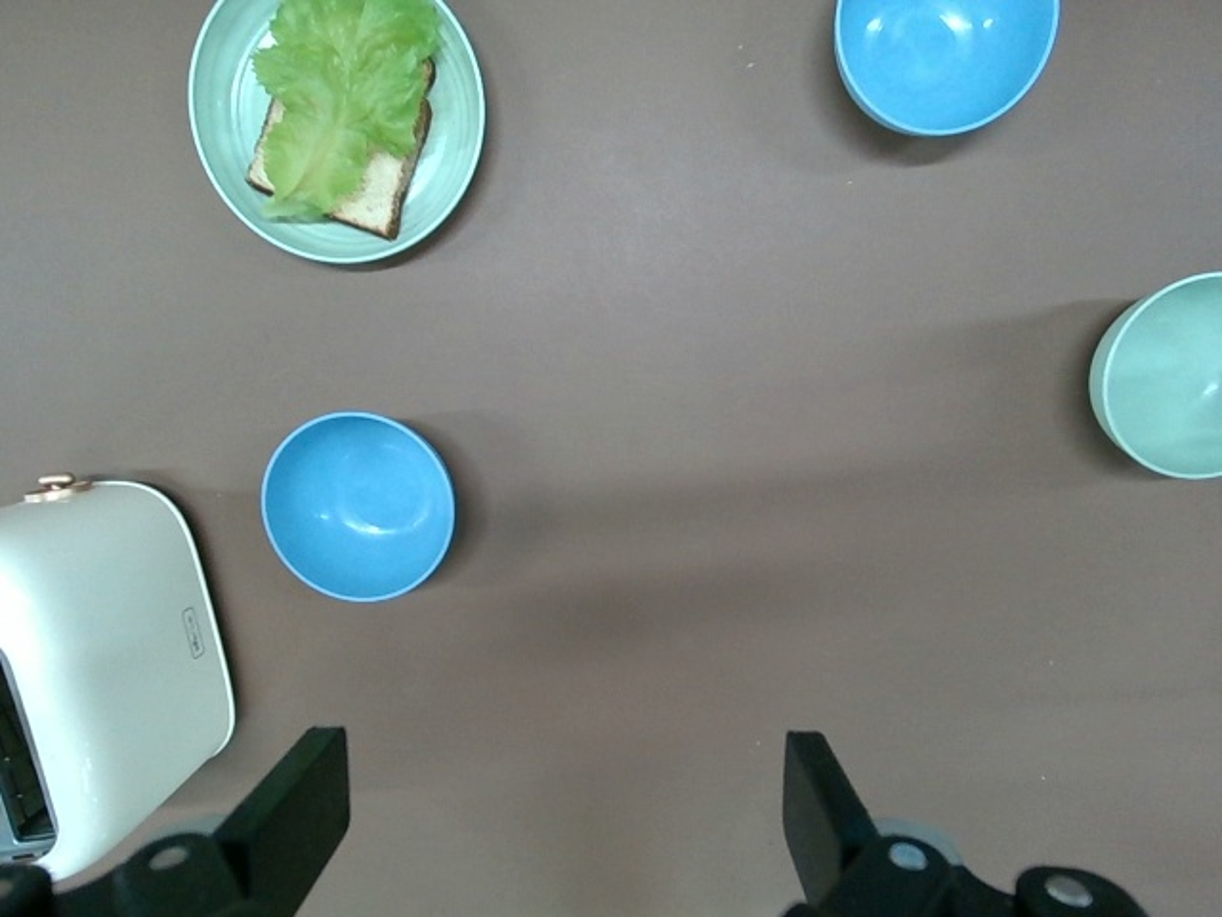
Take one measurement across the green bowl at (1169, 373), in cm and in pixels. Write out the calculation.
Real size ≈ 12.1 cm
Edges: (1155, 293), (1155, 470)
Size in the image = 470 - 293 = 177 px
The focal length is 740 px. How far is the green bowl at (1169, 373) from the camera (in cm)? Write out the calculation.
Depth = focal length × real size / size in the image = 740 × 12.1 / 177 = 50.6 cm
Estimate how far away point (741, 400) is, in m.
0.54
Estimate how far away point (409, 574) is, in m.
0.53
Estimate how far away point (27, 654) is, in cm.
41.8
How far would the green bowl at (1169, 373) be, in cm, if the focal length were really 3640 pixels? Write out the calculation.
Depth = focal length × real size / size in the image = 3640 × 12.1 / 177 = 248.8 cm
